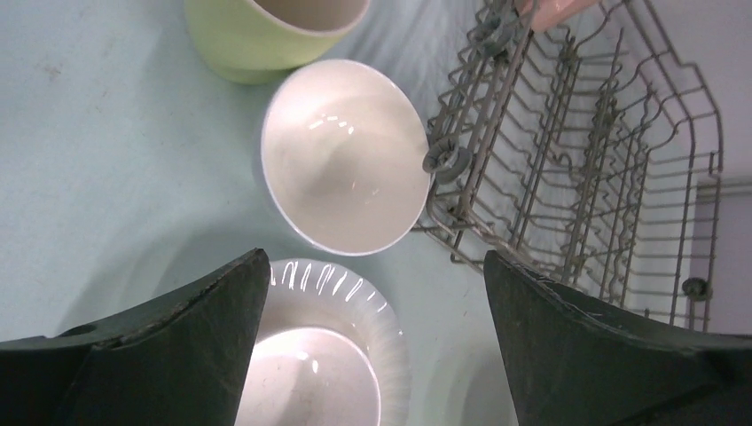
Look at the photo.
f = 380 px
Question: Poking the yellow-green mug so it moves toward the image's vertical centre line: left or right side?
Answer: left

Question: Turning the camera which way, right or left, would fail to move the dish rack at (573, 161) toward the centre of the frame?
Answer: left

